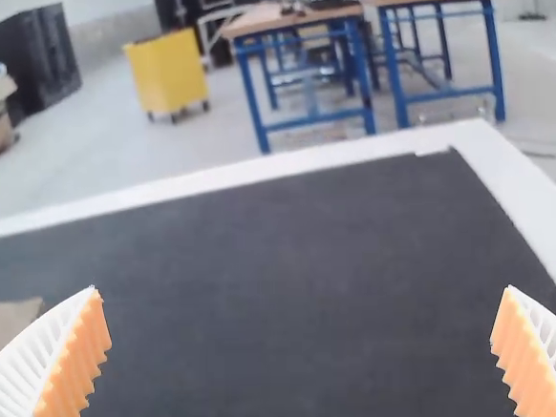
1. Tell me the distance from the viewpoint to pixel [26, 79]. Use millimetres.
6351 mm, roughly.
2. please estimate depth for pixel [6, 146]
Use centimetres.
About 587.8 cm.
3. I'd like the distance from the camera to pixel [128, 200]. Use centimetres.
Approximately 107.1 cm.
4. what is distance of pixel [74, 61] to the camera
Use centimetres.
Approximately 691.0 cm.
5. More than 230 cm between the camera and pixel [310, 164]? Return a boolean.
false
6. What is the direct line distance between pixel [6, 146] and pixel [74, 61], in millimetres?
Straight line: 1782 mm.
